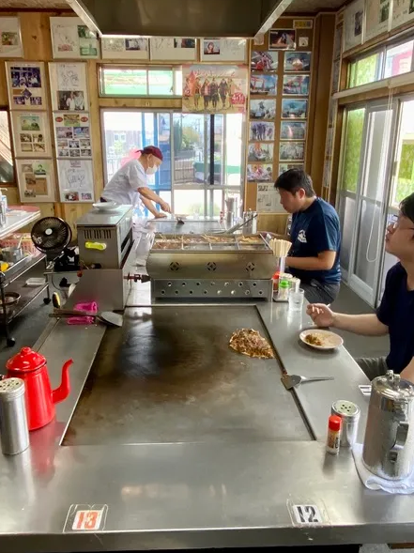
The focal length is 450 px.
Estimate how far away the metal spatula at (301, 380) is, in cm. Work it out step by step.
Opposite edges: (280, 377), (333, 379)
True size ~ 18.5 cm
Size in pixels = sqrt((333 - 280)**2 + (379 - 377)**2) = 53 px
Depth = focal length * true size / size in pixels = 450 * 18.5 / 53 = 157.1 cm
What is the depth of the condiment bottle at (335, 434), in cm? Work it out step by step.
Opposite edges: (335, 414), (332, 454)
True size ~ 10.8 cm
Size in pixels = sqrt((335 - 332)**2 + (454 - 414)**2) = 40 px
Depth = focal length * true size / size in pixels = 450 * 10.8 / 40 = 121.5 cm
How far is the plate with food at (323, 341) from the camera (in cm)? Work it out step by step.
Opposite edges: (298, 337), (342, 342)
True size ~ 18.1 cm
Size in pixels = sqrt((342 - 298)**2 + (342 - 337)**2) = 44 px
Depth = focal length * true size / size in pixels = 450 * 18.1 / 44 = 185.1 cm
